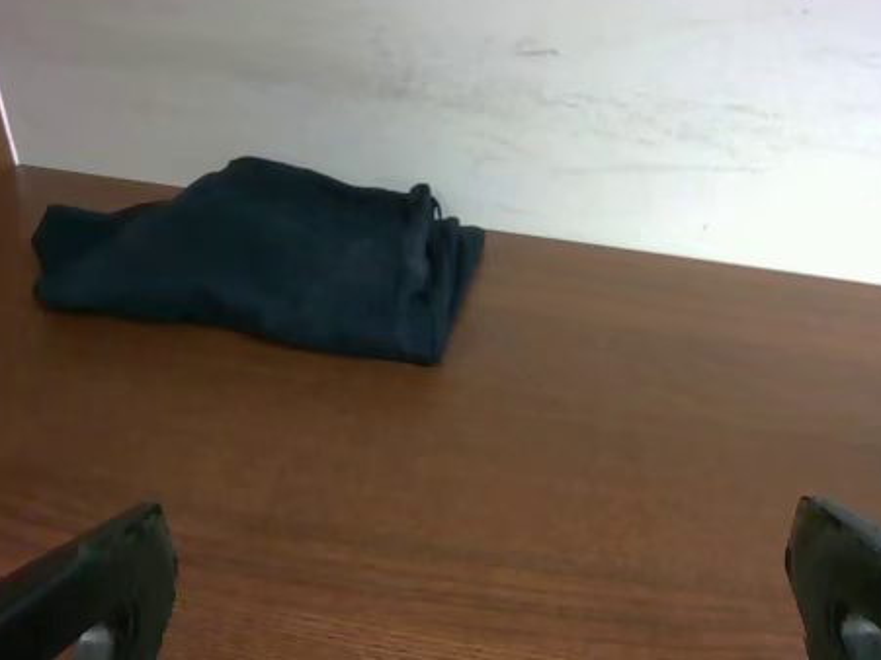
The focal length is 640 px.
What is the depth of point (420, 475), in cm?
34.2
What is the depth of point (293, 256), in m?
0.465
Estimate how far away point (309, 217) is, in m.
0.526
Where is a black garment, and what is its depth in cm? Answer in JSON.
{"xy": [309, 260], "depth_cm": 46.4}
